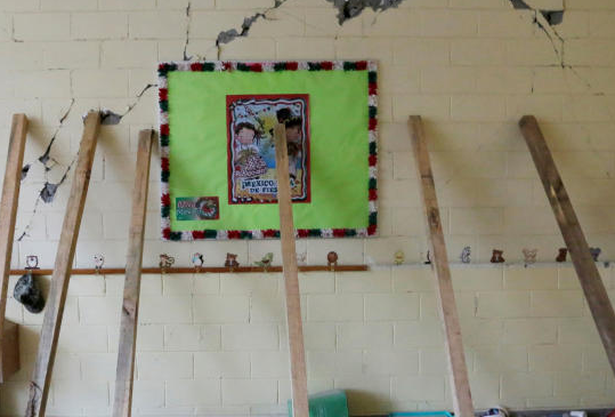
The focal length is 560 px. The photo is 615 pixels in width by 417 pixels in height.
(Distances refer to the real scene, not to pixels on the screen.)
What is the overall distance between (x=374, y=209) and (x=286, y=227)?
687mm

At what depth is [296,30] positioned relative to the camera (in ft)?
10.9

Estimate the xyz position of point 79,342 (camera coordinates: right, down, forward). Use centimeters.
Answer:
(-135, 79, 326)

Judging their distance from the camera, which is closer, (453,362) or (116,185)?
(453,362)

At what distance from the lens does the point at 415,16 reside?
336 cm

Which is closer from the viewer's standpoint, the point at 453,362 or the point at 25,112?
the point at 453,362

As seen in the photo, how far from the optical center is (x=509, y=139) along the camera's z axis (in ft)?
11.1

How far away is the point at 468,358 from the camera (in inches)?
131

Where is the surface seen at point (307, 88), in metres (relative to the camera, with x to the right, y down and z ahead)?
(0.00, -0.68, 3.32)

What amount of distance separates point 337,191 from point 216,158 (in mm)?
727

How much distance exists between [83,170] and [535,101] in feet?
8.52

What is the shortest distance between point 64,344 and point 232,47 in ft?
6.52

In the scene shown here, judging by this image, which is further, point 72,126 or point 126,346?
point 72,126

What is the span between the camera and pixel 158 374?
10.7ft

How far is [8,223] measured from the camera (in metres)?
2.92

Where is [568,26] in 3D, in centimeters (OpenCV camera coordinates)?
(152, -104, 342)

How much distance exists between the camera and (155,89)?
129 inches

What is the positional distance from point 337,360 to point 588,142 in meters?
1.97

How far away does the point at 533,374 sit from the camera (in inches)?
132

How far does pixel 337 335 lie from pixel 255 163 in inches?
44.0

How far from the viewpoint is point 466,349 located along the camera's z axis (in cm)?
334
